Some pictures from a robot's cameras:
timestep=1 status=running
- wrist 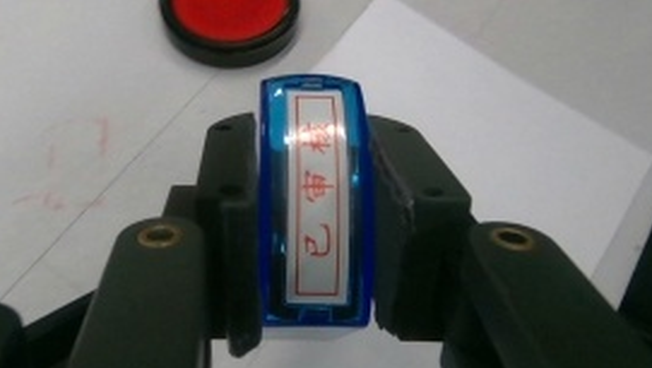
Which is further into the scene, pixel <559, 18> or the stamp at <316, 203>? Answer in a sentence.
I think pixel <559, 18>.
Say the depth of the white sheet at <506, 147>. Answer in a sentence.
That's 0.248 metres.
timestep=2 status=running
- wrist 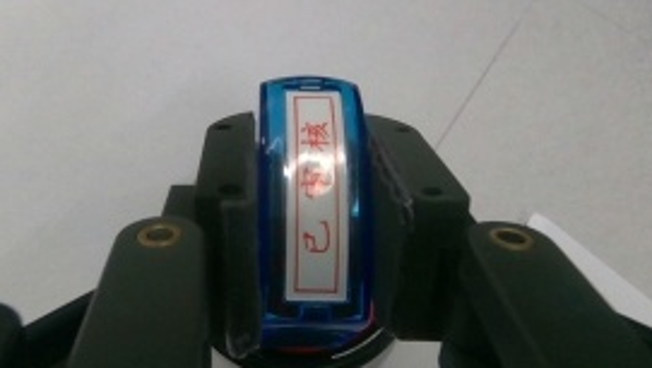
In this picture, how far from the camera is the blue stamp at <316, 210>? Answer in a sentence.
It's roughly 0.102 metres from the lens.
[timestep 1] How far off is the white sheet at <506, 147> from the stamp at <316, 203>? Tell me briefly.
Close to 0.168 metres.
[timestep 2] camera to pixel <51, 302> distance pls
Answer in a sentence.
I'd say 0.134 metres.
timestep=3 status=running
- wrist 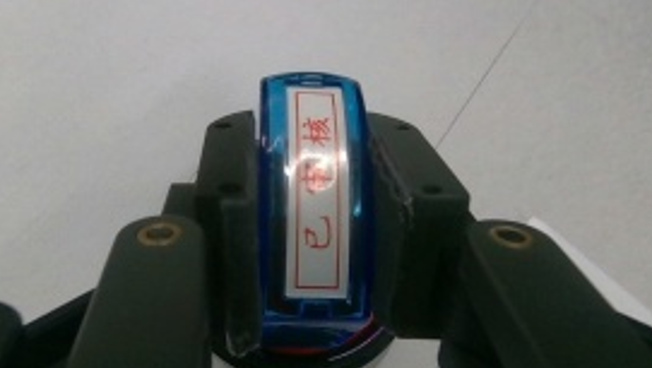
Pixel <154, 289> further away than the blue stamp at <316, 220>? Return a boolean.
false
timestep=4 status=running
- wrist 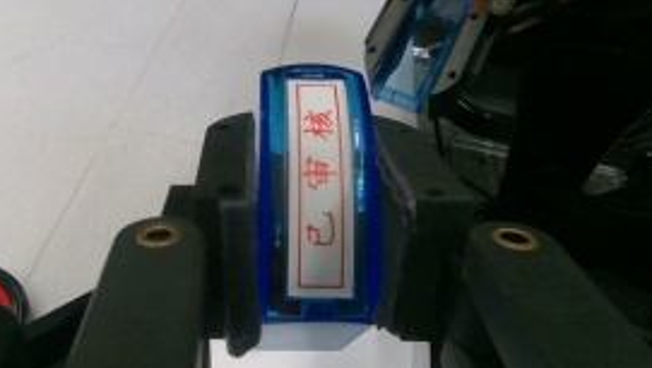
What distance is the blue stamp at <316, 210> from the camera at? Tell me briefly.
Somewhere near 0.097 metres.
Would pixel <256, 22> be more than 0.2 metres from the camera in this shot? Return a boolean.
true
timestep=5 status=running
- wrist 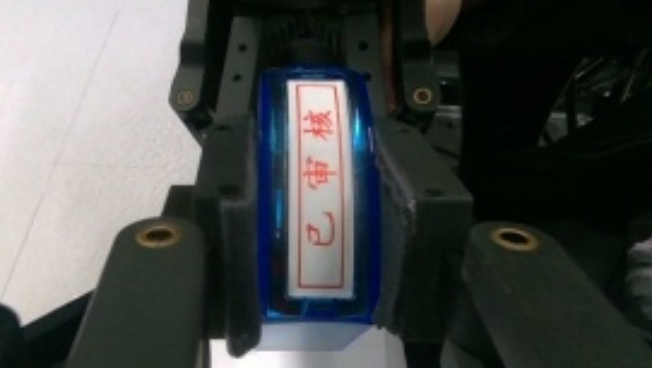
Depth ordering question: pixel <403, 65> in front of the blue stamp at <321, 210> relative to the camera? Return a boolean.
false
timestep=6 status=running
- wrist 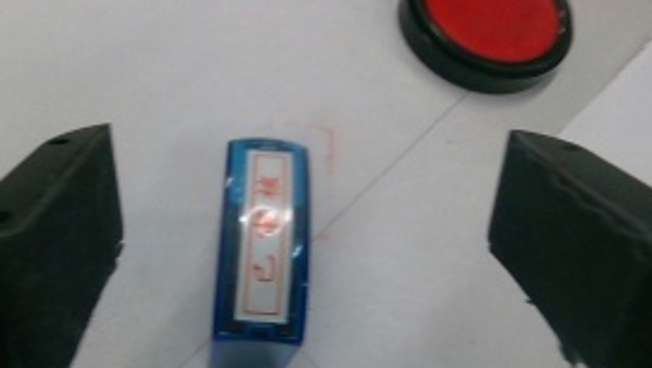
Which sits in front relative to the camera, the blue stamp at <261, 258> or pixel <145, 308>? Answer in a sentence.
That's the blue stamp at <261, 258>.
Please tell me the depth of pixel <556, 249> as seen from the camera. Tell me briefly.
Roughly 0.095 metres.
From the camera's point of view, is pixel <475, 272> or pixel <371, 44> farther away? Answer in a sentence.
Pixel <371, 44>, it's more distant.
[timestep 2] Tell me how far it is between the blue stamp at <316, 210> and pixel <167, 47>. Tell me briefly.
Around 0.102 metres, point to point.
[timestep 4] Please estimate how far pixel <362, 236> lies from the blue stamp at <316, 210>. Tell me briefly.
Estimated: 0.010 metres.
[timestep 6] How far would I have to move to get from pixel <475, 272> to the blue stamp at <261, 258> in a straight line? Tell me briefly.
Approximately 0.096 metres.
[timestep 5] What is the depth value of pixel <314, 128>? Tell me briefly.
Depth: 0.105 metres.
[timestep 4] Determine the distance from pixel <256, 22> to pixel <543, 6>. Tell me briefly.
Roughly 0.265 metres.
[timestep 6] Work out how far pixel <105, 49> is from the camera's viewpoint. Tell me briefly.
0.186 metres from the camera.
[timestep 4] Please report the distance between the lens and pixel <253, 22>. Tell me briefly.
0.435 metres.
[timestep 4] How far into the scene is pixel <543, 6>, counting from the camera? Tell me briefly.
About 0.222 metres.
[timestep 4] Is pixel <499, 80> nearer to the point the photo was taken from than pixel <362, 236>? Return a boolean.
false
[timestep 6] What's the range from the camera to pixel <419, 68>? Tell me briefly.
Roughly 0.212 metres.
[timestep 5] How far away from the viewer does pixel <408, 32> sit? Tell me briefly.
0.159 metres from the camera.
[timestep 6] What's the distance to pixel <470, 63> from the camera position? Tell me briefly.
Roughly 0.202 metres from the viewpoint.
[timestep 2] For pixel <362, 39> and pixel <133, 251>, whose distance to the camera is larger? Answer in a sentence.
It's pixel <362, 39>.
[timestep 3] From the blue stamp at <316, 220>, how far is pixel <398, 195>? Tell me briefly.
approx 0.018 metres
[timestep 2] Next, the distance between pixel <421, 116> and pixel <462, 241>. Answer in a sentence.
It comes to 0.103 metres.
